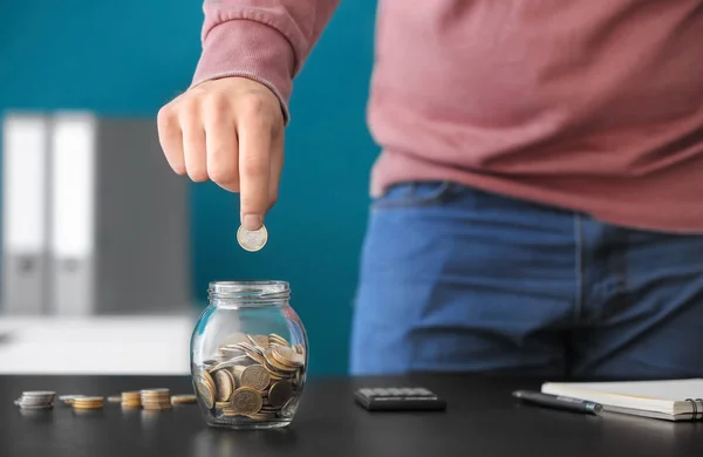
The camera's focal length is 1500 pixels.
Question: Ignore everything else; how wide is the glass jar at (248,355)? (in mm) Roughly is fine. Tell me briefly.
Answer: 78 mm, roughly.

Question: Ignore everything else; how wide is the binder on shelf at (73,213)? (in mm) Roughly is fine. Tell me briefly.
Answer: 72 mm, roughly.

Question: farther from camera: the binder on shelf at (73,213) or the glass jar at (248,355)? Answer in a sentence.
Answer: The binder on shelf is more distant.

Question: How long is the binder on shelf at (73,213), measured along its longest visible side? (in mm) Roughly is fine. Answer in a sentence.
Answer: It comes to about 346 mm.

